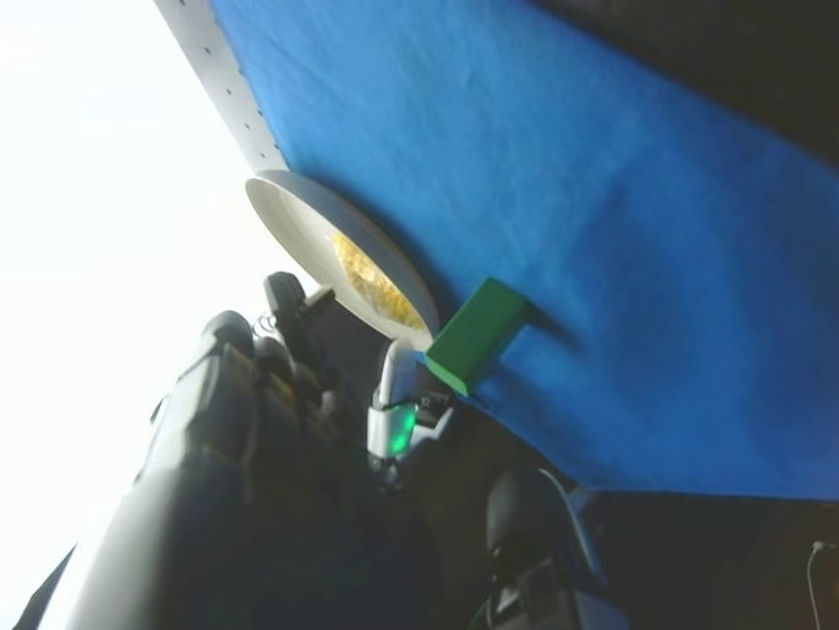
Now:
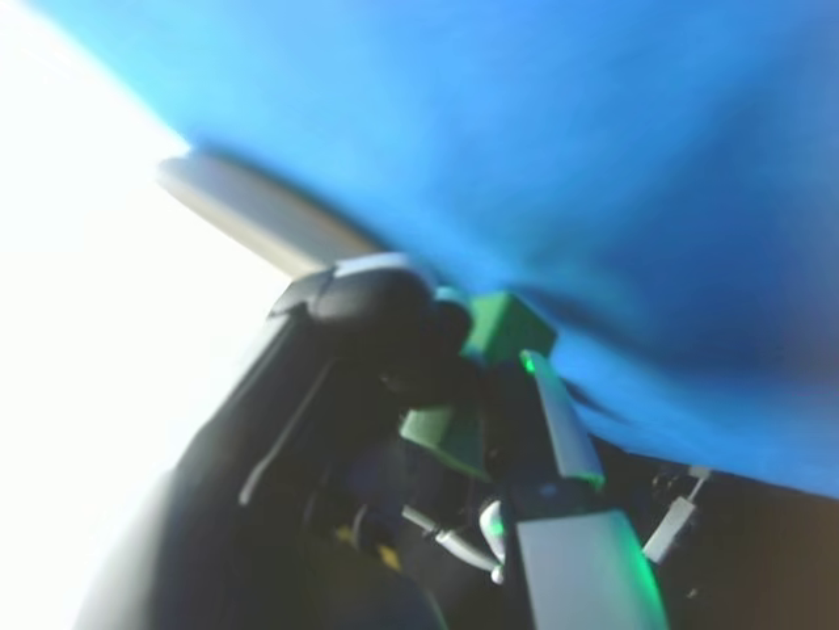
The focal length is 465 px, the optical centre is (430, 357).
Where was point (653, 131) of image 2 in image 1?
[594, 165]
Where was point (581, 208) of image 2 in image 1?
[562, 211]
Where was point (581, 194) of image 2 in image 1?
[562, 202]
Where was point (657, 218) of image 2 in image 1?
[598, 216]
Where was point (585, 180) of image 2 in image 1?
[564, 192]
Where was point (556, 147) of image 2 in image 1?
[552, 172]
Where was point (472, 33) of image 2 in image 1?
[522, 112]
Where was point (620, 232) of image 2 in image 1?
[581, 228]
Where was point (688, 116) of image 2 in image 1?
[607, 159]
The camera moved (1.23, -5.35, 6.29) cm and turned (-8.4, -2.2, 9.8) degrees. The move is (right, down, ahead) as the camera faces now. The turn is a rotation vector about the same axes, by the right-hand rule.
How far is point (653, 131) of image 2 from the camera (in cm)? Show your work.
Match in image 1: (594, 165)
Lens distortion: too large to triangulate
Depth ≈ 5.7 cm
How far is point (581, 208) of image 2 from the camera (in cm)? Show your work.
Match in image 1: (562, 211)
Lens distortion: small
Corrected for the turn = (562, 211) rotated by (8.4, 2.2, -9.8) degrees = (556, 106)
Disparity in y = 106 - 208 = -102 px
Pixels from centre = 106 - 357 = -251 px
Depth = (focal length · move down - pixels from centre · move ahead) / disparity = (465 · (-5.35) - (-251) · 6.29) / (-102) = (-2487.75 - (-1578.79)) / (-102) = -908.96 / (-102) = 8.9 cm
